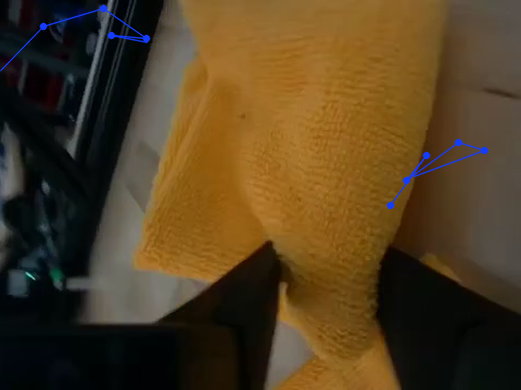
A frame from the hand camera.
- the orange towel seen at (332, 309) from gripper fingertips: 1.8 cm.
